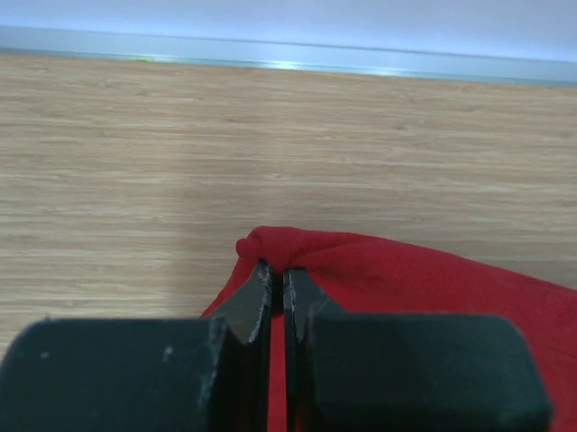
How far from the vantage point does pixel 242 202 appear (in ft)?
0.98

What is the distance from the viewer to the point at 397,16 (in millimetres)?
308

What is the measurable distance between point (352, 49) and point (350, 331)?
0.35m

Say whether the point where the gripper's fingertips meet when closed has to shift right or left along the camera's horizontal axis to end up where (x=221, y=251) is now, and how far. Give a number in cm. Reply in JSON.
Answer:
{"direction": "left", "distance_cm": 5.2}

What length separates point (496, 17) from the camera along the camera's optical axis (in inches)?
12.17

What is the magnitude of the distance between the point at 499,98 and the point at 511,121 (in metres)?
0.03

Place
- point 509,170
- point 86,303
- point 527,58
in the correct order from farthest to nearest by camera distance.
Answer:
1. point 527,58
2. point 509,170
3. point 86,303

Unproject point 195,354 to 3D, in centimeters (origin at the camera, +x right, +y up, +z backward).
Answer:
(-0.9, -1.2, -3.2)

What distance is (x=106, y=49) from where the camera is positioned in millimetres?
316

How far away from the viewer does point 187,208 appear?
0.962ft

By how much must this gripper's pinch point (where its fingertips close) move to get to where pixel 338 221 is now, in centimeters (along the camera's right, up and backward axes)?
(4.5, 1.5, -15.3)

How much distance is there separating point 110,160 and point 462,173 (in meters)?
0.31

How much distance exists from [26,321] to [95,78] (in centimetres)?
20.7

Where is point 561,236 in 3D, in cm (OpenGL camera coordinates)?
(24.7, -1.7, -31.8)

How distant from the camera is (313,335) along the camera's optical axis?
3.9cm

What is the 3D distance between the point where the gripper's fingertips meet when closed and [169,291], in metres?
0.17

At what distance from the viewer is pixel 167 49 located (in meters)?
0.32

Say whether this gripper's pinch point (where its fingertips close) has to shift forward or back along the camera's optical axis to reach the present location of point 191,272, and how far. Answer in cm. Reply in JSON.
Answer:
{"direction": "forward", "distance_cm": 13.5}

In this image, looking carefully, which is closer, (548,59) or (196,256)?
(196,256)

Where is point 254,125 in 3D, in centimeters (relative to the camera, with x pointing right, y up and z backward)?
(-3.1, 8.1, -31.1)

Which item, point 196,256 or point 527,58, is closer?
point 196,256

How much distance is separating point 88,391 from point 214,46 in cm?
34.6

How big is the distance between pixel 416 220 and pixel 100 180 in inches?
10.65

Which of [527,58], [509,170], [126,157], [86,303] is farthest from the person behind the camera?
[527,58]

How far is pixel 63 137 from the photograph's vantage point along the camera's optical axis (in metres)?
0.29

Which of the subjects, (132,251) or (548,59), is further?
(548,59)

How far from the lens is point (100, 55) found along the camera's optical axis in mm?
315
